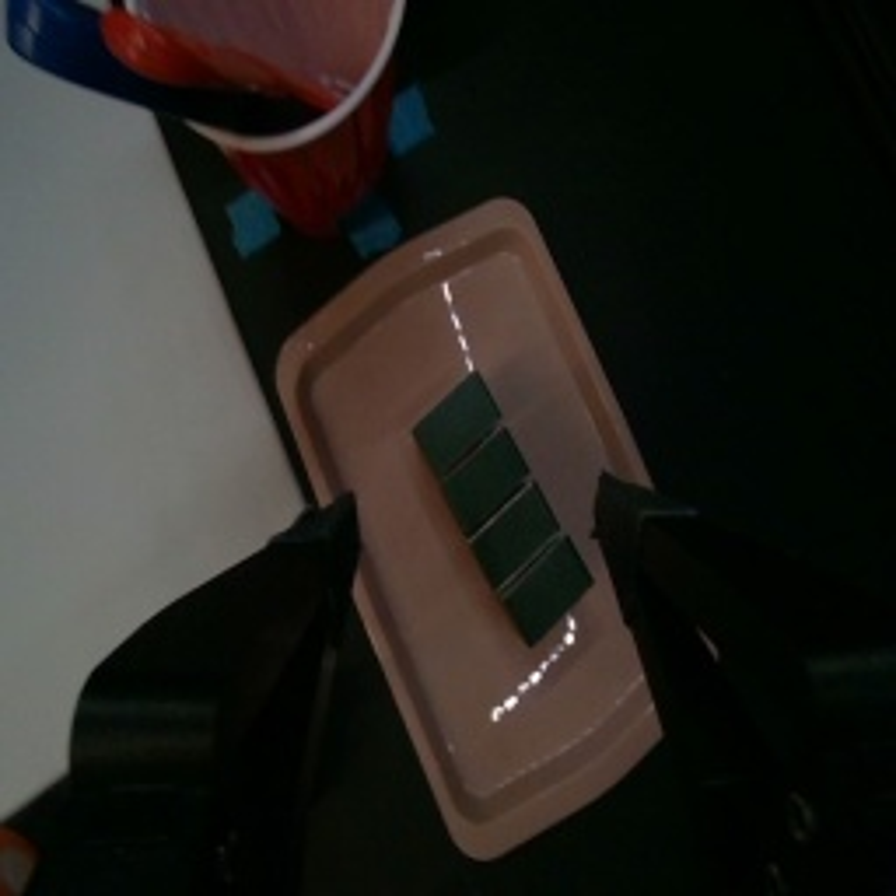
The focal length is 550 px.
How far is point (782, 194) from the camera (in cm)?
31.1
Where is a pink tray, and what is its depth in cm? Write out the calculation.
Location: (512, 740)
Edges: (363, 582), (641, 468)
Apparent size = √((641 - 363)² + (582 - 468)²) = 300 px
Real size ≈ 14.9 cm
Distance = focal length · real size / apparent size = 550 · 14.9 / 300 = 27.3 cm
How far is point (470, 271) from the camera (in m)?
0.301
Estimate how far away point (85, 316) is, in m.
0.292
